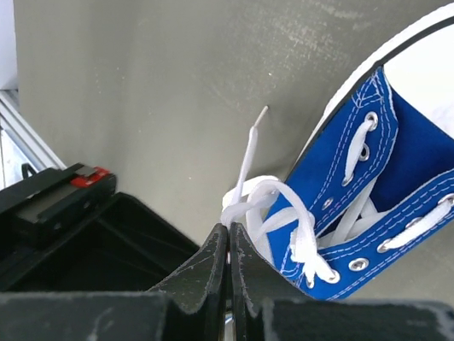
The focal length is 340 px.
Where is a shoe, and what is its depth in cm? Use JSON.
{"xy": [405, 153], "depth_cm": 15.7}
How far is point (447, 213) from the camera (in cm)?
14.6
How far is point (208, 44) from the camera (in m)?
0.261
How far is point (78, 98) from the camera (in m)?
0.412
